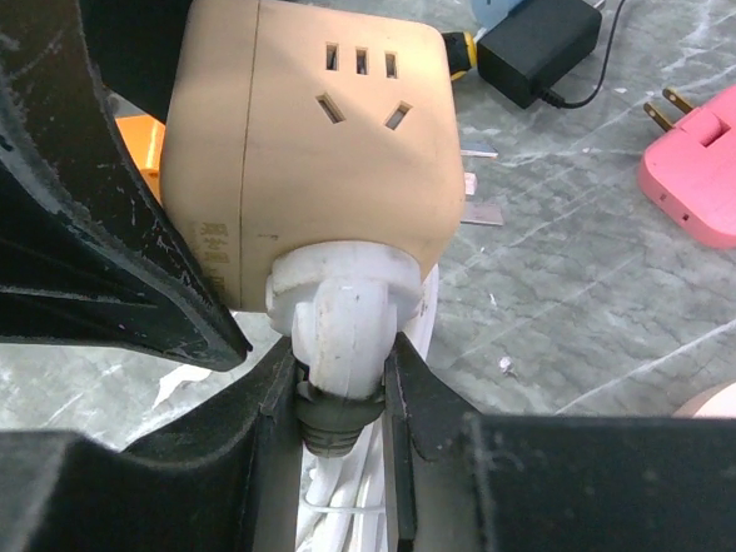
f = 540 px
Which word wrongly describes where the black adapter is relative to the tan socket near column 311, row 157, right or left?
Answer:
left
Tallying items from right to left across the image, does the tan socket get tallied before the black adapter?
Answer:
no
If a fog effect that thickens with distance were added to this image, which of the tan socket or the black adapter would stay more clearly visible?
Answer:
the tan socket
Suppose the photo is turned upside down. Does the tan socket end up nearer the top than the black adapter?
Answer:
yes
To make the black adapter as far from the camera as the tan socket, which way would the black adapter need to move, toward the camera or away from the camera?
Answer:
toward the camera
